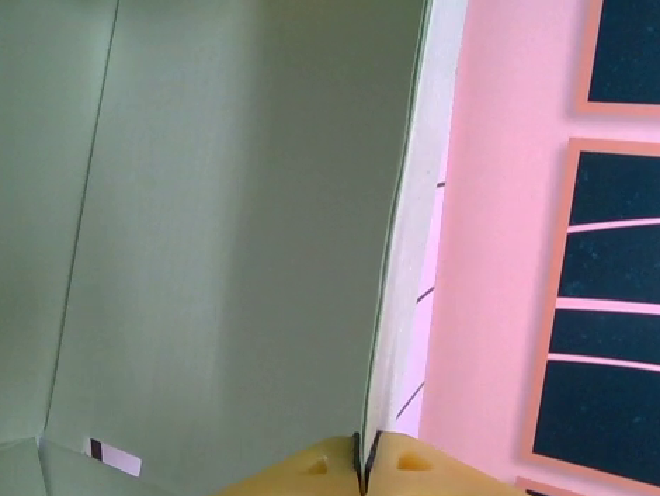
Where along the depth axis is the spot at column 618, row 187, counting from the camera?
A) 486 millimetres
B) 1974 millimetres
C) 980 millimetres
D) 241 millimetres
A)
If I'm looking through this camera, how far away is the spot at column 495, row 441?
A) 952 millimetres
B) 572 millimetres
B)
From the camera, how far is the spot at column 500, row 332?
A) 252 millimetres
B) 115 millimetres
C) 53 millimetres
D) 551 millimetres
D)
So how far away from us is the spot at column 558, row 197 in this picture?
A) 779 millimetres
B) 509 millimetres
B)
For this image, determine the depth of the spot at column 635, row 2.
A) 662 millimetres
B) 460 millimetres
B)
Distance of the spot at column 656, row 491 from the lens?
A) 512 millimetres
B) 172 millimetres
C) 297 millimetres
A)
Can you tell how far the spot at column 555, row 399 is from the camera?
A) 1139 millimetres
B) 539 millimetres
B)
